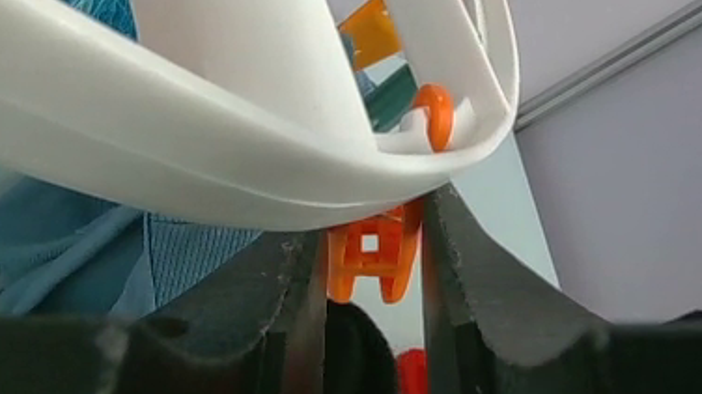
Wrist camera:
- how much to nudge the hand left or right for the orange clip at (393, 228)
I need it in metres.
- Right by 0.005m
